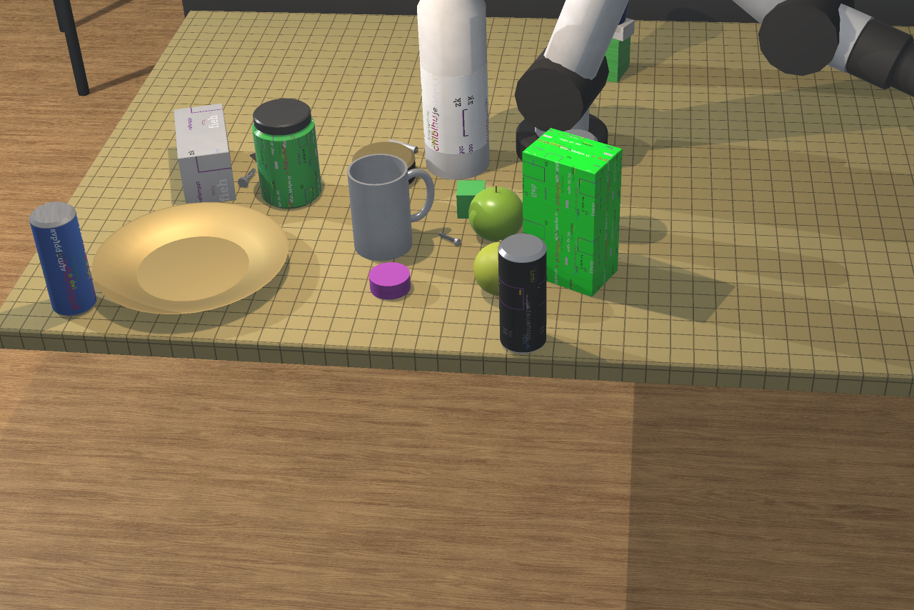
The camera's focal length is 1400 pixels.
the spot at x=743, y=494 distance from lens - 2.24 meters.
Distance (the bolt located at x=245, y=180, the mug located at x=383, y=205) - 0.28 meters.
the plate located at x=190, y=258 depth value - 1.75 meters.
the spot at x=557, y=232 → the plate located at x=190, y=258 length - 0.47 meters.
